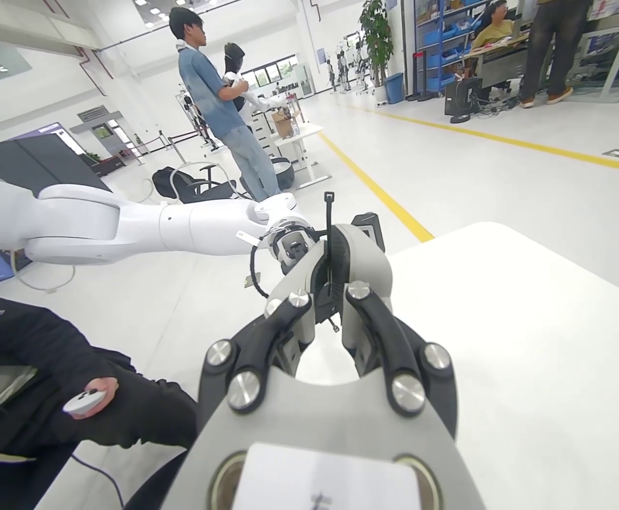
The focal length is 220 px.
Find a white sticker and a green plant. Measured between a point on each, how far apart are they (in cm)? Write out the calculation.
White sticker: pixel (280, 477), depth ≈ 4.4 cm
Green plant: pixel (373, 20), depth ≈ 400.7 cm
Gap across the image ≈ 418.7 cm
Depth gap = 400.7 - 4.4 = 396.3 cm
Total distance = sqrt(gap across the image^2 + depth gap^2) = sqrt(418.7^2 + 396.3^2) = 576.5 cm
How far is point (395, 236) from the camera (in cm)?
157.7
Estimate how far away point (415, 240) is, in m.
1.49
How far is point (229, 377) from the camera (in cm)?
6.6
